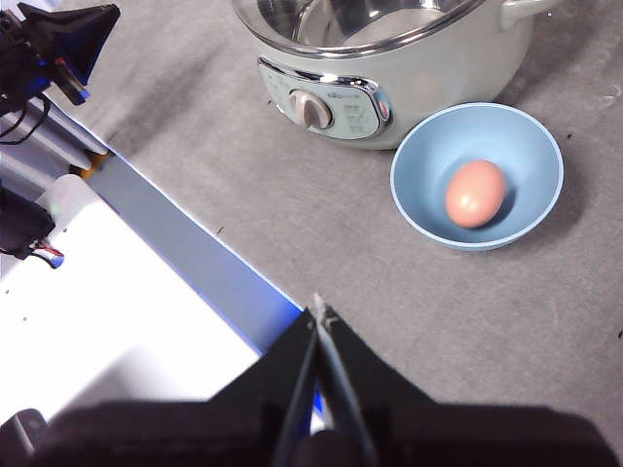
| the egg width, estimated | 4.2 cm |
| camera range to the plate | 37.1 cm |
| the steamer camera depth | 31.5 cm |
